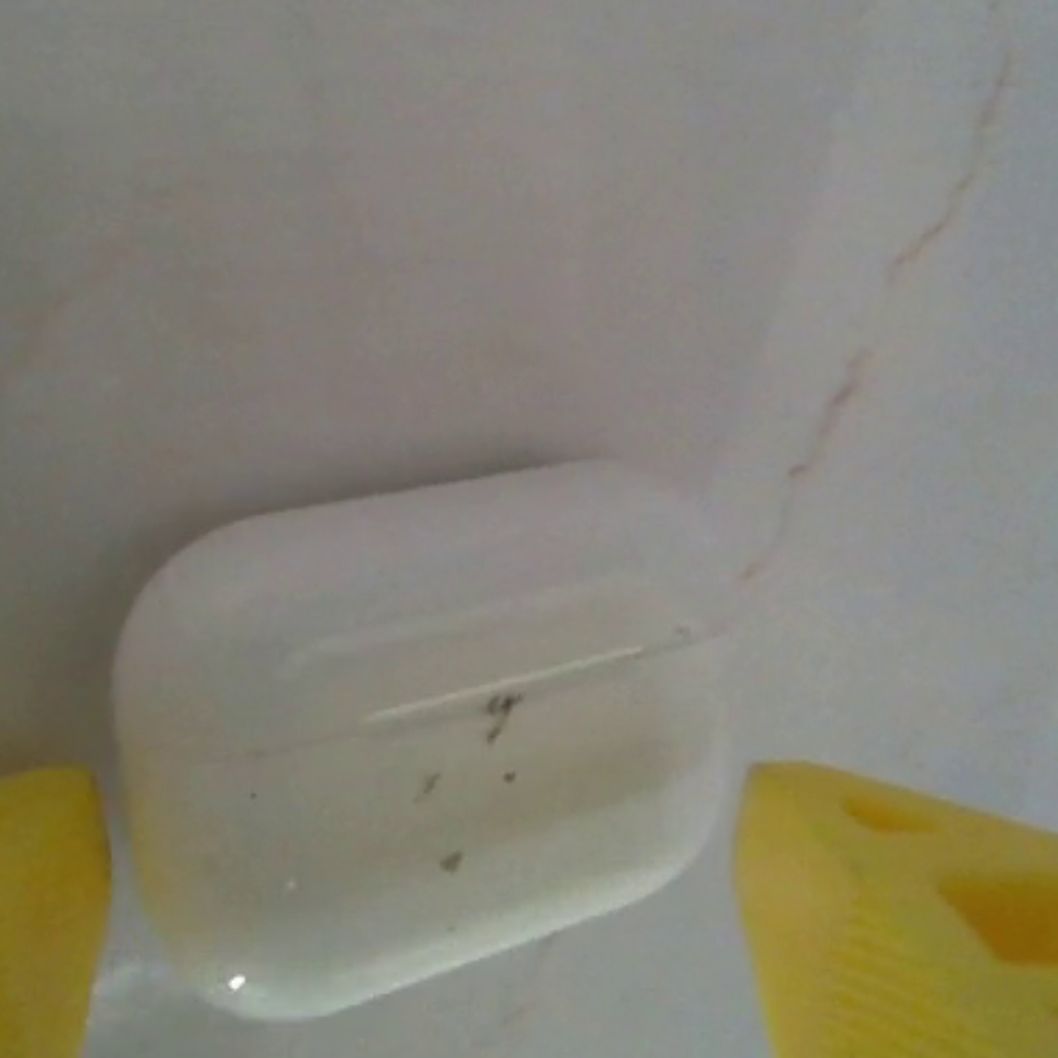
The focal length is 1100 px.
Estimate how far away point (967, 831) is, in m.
0.074
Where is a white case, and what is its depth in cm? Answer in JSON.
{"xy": [424, 736], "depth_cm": 8.8}
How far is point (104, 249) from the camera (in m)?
0.091
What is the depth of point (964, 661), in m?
0.147
